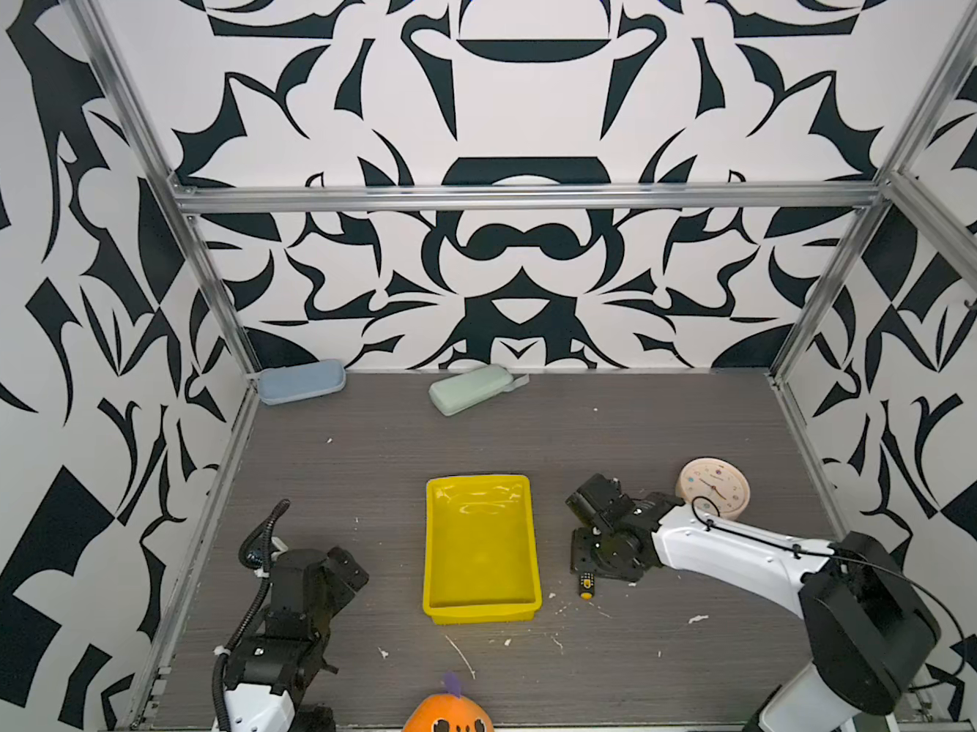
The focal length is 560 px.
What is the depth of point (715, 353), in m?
1.255
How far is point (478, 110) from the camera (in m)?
0.868
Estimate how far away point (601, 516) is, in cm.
70.8
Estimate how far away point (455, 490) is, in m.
1.027
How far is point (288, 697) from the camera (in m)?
0.558
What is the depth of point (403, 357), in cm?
124.7
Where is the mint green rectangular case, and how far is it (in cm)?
(451, 397), 116.4 cm
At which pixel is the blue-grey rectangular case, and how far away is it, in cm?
(287, 383), 119.0 cm
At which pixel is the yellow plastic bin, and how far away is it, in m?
(480, 566), 0.938 m
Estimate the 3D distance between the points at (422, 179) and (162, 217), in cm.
45.3
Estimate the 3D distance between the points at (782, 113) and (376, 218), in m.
0.687
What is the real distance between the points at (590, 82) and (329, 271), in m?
0.571
